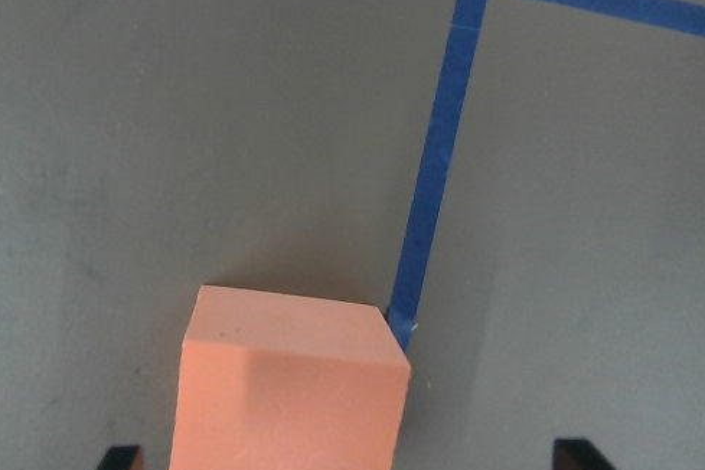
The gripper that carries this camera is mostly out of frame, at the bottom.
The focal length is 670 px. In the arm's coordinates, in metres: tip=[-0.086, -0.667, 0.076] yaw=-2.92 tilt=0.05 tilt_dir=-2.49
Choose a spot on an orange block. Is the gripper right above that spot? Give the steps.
Orange block: pixel (284, 424)
Where the gripper would land: (337, 432)
Offset right in the image ≈ -0.014 m
Offset up in the image ≈ 0.003 m
Image right, in the arm's axes = (cos(yaw), sin(yaw)) = (cos(-2.92), sin(-2.92)) = (-0.976, -0.220)
Image up, in the arm's axes = (-sin(yaw), cos(yaw)) = (0.220, -0.976)
Move = offset right × image right + offset up × image up = -0.014 × (-0.976, -0.220) + 0.003 × (0.220, -0.976) = (0.014, 0.000) m
New position = tip + move = (-0.086, -0.667) + (0.014, 0.000) = (-0.072, -0.667) m
Length of the move = √(0.014² + 0.000²) = 0.014 m
Lined up (within 0.02 m)? 0.014 < 0.02, so yes
